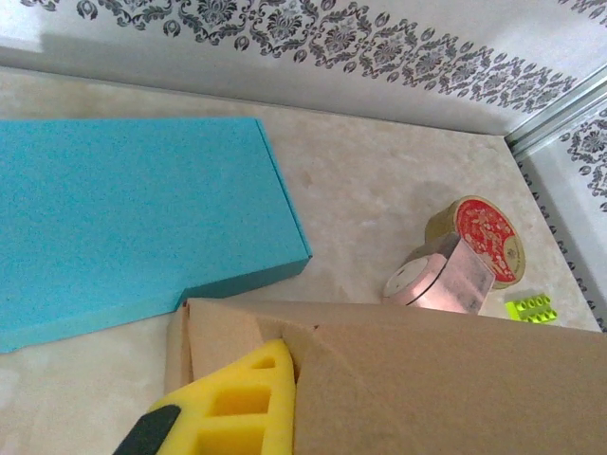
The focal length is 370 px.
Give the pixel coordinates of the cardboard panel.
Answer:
[428, 379]

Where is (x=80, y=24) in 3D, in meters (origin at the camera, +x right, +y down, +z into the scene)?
(-0.163, -0.155, 0.276)

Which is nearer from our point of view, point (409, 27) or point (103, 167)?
point (103, 167)

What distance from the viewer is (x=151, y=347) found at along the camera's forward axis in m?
0.233

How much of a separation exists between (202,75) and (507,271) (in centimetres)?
34.7

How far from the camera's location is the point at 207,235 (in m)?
0.248

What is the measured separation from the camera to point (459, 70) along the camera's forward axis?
1.411 feet

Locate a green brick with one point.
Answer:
(531,305)

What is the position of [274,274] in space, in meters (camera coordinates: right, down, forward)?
(-0.017, 0.032, 0.274)

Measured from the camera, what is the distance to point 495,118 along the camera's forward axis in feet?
1.778

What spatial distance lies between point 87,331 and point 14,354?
36 mm

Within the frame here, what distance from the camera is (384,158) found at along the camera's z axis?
41.3 centimetres

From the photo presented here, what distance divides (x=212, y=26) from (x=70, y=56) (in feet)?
0.382

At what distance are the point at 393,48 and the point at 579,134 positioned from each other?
357mm

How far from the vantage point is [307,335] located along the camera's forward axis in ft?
0.270

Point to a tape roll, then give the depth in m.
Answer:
(479, 237), 0.363 m

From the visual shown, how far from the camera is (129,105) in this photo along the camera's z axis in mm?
299

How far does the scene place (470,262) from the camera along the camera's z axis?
31.4 centimetres

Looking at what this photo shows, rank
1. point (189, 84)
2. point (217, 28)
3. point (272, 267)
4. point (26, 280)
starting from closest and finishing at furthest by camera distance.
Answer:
point (26, 280), point (272, 267), point (217, 28), point (189, 84)

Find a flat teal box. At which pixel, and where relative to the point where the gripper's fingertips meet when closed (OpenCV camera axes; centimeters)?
(124, 209), offset (-10.8, -4.8, 13.7)
